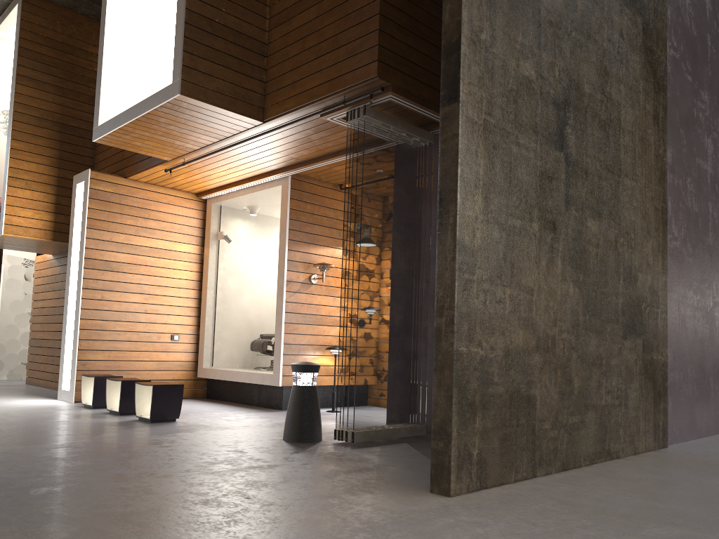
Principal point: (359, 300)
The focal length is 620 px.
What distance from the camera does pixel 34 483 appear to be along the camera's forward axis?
3.52 meters

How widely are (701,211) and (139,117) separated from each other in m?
6.10

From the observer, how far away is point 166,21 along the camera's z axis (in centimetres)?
758

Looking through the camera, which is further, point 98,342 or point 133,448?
point 98,342

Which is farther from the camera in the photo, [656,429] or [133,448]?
[656,429]

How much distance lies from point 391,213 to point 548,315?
6.32ft

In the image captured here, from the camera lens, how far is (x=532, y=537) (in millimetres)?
2835

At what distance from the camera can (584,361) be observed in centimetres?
474

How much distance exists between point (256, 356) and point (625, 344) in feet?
19.6

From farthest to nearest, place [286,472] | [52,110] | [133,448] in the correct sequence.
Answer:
[52,110] → [133,448] → [286,472]

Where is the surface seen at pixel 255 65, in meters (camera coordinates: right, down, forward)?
(-1.04, -2.36, 6.24)

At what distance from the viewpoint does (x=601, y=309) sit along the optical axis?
16.3 ft

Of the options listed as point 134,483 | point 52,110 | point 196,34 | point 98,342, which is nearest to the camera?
point 134,483

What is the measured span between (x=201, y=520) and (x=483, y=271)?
2.14 meters

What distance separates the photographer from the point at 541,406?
427 cm

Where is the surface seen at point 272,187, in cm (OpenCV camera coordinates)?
(-115, -150, 823)

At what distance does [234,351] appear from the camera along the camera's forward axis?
375 inches

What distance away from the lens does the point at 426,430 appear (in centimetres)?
598

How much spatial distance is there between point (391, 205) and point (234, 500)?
3256 millimetres

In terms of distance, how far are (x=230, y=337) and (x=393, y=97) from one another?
207 inches

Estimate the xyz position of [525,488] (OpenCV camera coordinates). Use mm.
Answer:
(1029, 1167, 3854)

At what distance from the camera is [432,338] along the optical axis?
6.28m

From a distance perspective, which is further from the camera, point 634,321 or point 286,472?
point 634,321
